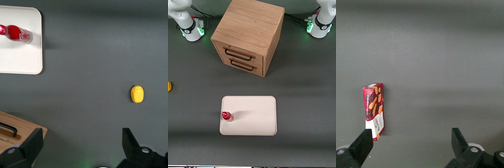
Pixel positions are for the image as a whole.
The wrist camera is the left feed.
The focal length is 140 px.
Input: i need the depth for the point at (125, 130)
A) 267 mm
B) 128 mm
Output: B)
Input: Which would the camera see as farther away: the pale tray @ (7, 56) or the bottle @ (13, 32)?
A) the pale tray
B) the bottle
Output: A)
Input: Tell me how far into the scene the point at (144, 54) sits, measured from the camera.
A) 332 mm
B) 109 mm
C) 580 mm
D) 190 mm
Output: C)
Input: What distance is the point at (67, 62) from the camera at?
A) 590 mm
B) 379 mm
Output: A)
Input: dist the pale tray @ (7, 56) to the point at (50, 68)?
A) 902 mm
B) 533 mm
C) 186 mm
D) 315 mm
Output: C)
Input: Compute the depth of the point at (1, 160) in camera coordinates.
A) 895 mm
B) 198 mm
C) 93 mm
D) 421 mm
Output: C)
Input: If you measured straight from the point at (1, 160) to the point at (67, 62) with a ruler, what would you get?
A) 219 mm
B) 796 mm
C) 518 mm
D) 337 mm
Output: C)
Input: Tell me which of the point at (167, 162) and the point at (50, 68) is more distant from the lens.
A) the point at (167, 162)
B) the point at (50, 68)
Output: B)
